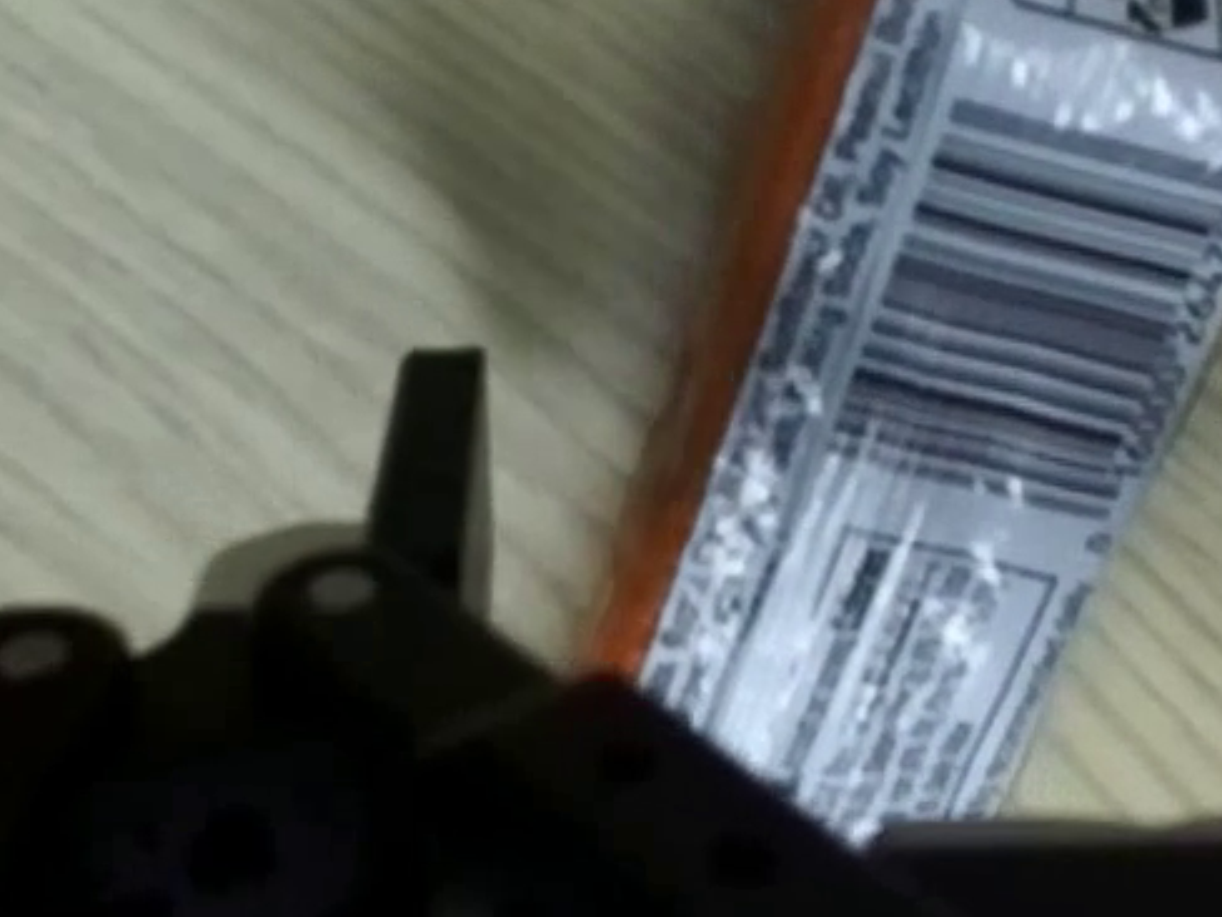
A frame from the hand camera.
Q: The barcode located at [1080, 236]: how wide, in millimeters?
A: approx. 26mm
